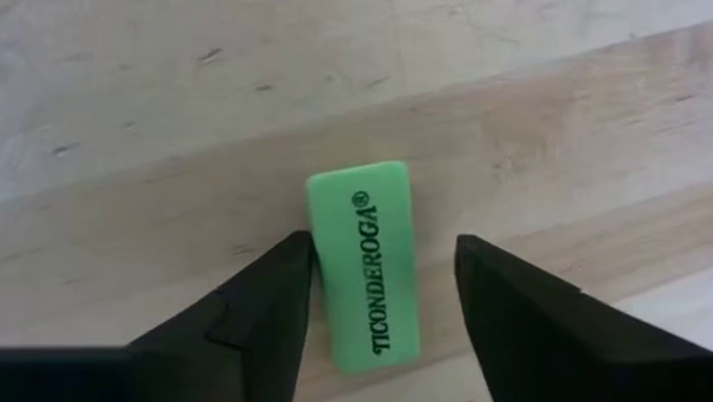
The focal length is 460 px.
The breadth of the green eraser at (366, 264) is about 2.1 cm.
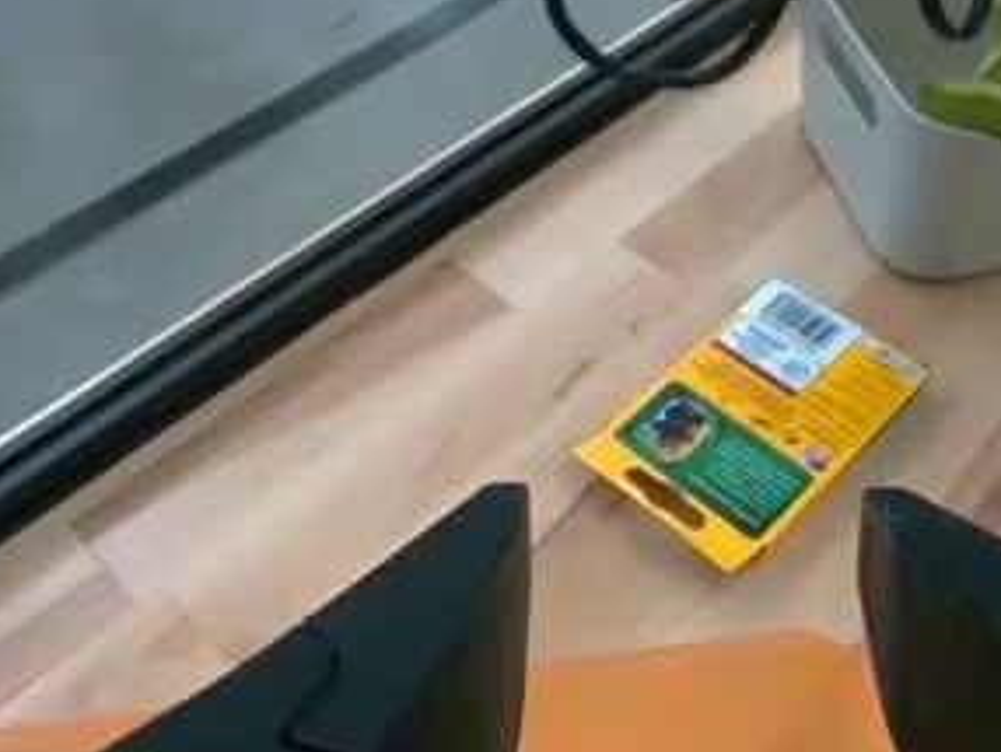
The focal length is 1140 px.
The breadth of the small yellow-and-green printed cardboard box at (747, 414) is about 6.9 cm.
